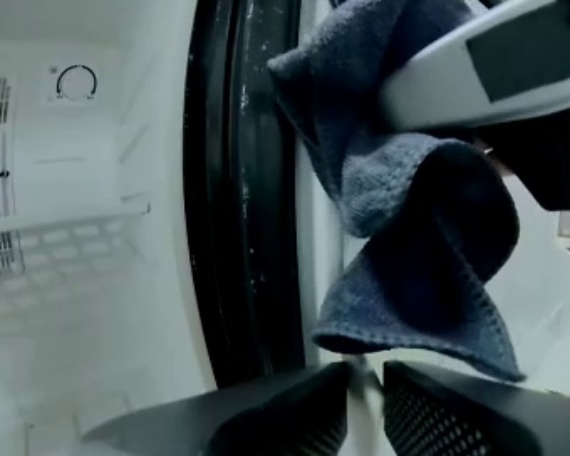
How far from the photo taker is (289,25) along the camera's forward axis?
0.097 meters

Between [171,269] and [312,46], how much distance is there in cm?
12.5

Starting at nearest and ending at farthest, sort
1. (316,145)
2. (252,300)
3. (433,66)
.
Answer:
(433,66) → (316,145) → (252,300)

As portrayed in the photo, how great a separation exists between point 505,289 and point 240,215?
0.746 feet

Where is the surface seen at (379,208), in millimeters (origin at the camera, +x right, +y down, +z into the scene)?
(25, -5, 64)

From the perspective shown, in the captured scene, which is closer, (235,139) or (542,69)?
(542,69)

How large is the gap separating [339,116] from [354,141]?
0.035 feet

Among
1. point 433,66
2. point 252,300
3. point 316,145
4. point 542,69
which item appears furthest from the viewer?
point 252,300

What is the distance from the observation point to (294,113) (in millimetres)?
86

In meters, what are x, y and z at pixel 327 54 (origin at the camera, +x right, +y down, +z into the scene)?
(0.010, -0.051, 0.066)

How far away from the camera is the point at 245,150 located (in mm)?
102

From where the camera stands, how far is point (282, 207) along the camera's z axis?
0.359 feet

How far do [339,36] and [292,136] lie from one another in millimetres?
47

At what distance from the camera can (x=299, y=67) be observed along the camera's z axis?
7.2cm

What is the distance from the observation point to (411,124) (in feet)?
0.246

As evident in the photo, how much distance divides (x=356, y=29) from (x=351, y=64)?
0.011m

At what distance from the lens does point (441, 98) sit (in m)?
0.061

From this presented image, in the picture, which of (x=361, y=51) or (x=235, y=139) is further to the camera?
(x=235, y=139)

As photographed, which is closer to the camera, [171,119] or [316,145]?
[316,145]

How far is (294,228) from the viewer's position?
4.38 inches

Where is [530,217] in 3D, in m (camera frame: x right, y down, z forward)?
(0.234, -0.013, 0.171)

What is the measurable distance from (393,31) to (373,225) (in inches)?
2.52

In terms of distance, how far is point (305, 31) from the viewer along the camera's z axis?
0.098 meters
